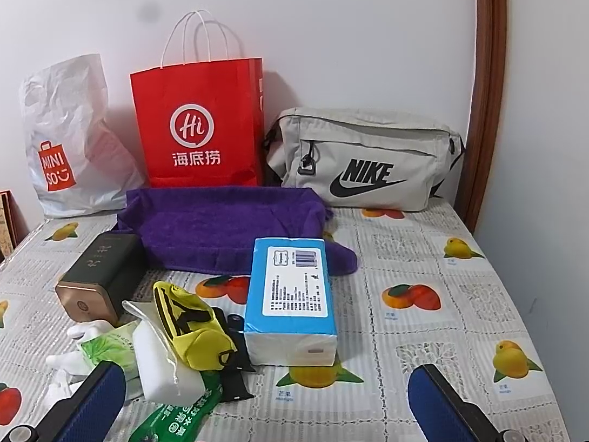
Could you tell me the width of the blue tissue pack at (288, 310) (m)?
A grasp on the blue tissue pack at (288, 310) requires a jaw opening of about 0.086 m.
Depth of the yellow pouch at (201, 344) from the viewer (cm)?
In this image, the depth of the yellow pouch at (201, 344) is roughly 29.0 cm.
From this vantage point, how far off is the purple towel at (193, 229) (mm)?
The purple towel at (193, 229) sits 558 mm from the camera.
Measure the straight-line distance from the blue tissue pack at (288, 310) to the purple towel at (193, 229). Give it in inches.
The distance separating the blue tissue pack at (288, 310) and the purple towel at (193, 229) is roughly 11.7 in.
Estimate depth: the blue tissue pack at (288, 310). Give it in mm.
The estimated depth of the blue tissue pack at (288, 310) from the camera is 324 mm.
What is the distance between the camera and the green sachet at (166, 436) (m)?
In this image, the depth of the green sachet at (166, 436) is roughly 0.269 m.
